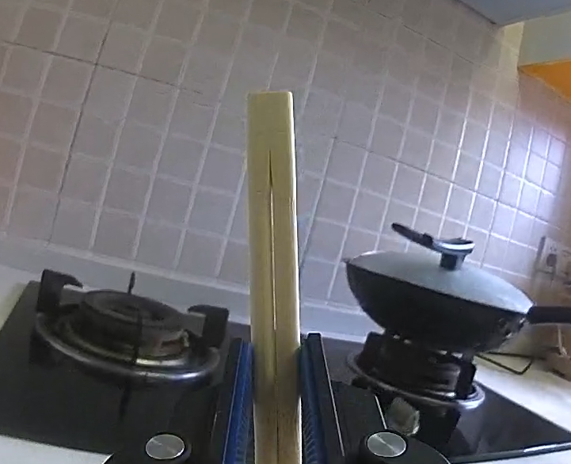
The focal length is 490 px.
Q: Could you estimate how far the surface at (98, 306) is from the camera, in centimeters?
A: 52.1 centimetres
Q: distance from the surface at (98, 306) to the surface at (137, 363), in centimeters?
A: 9.8 centimetres
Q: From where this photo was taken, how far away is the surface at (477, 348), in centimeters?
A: 61.1 centimetres
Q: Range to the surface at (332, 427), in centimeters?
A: 8.5 centimetres
